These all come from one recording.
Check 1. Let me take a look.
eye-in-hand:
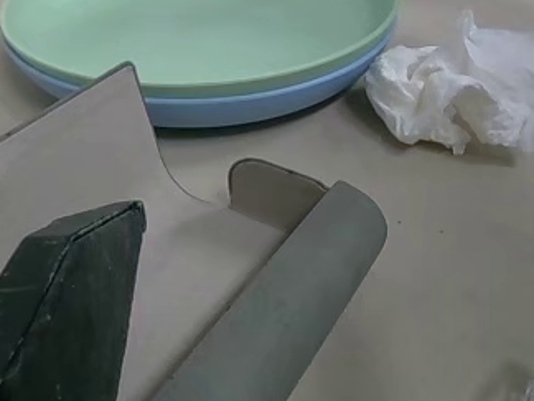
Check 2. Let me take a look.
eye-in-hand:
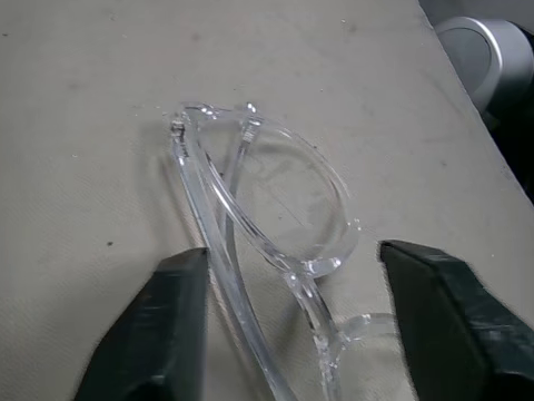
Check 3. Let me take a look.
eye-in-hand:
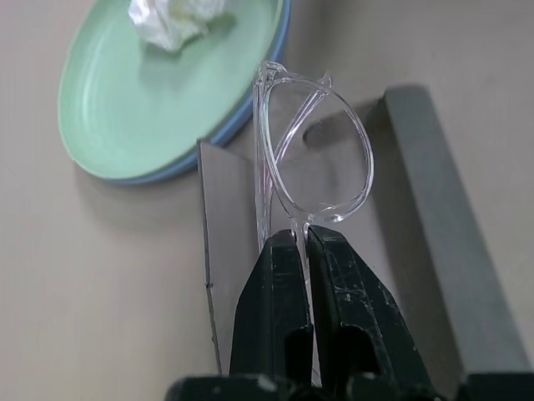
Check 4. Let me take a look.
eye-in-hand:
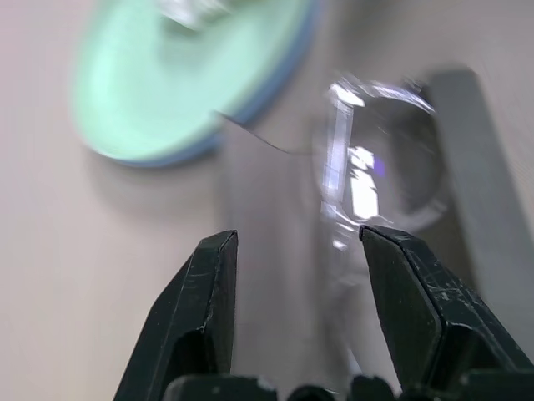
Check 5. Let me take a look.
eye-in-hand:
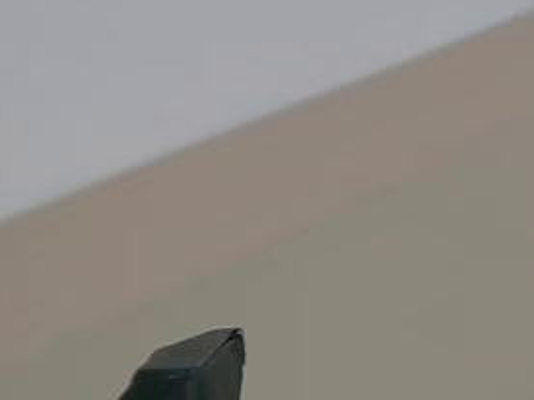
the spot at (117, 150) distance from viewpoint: 25.3 in
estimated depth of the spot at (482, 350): 13.8 in
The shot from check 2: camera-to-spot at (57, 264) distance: 4.4 in
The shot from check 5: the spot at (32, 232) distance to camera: 21.4 in
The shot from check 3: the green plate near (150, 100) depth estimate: 9.6 in
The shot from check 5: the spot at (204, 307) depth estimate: 16.7 in
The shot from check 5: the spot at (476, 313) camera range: 14.9 in
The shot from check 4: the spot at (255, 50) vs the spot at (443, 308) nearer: the spot at (443, 308)
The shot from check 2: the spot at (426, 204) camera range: 5.4 in
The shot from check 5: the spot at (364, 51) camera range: 30.2 in
